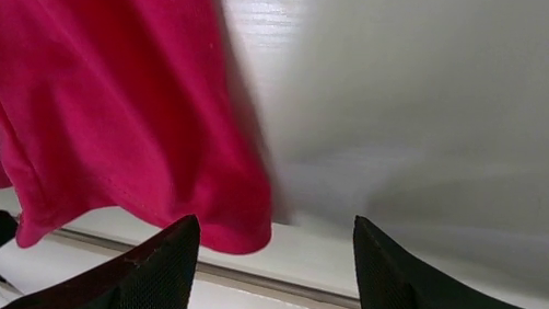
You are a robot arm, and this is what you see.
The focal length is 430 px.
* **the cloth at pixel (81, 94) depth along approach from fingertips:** 2.9 cm
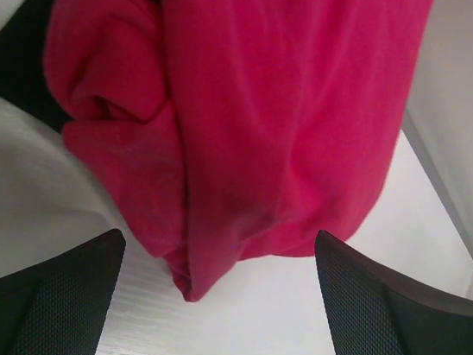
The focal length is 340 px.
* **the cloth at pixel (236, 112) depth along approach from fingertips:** 0.8 cm
